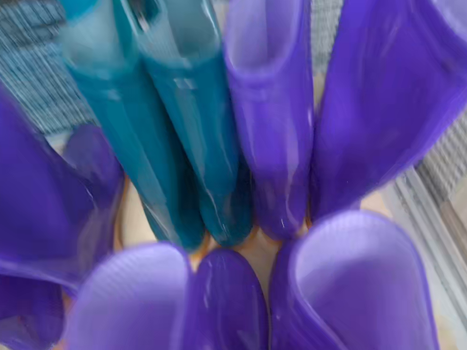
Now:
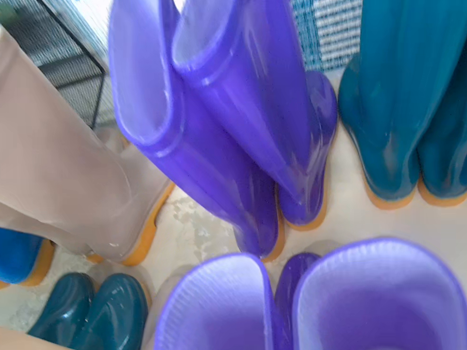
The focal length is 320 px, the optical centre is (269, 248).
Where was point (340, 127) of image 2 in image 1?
[129, 178]
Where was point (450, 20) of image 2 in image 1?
[132, 114]
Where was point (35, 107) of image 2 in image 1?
out of view
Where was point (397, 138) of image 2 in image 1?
[154, 206]
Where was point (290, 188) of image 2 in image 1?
[49, 276]
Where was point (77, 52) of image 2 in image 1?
out of view
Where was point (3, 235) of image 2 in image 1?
out of view
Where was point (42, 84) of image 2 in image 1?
out of view
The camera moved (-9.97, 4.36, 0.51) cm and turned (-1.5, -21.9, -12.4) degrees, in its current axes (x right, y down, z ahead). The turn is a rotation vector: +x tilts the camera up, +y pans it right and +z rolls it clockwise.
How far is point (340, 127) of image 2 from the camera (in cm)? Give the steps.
Same point in image 1: (129, 178)
Lens distortion: small, but non-square pixels can throw off triangulation
Depth by eye ≈ 48.1 cm
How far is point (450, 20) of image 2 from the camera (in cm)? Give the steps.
Same point in image 1: (132, 114)
Lens distortion: small, but non-square pixels can throw off triangulation
Depth by eye ≈ 19.7 cm
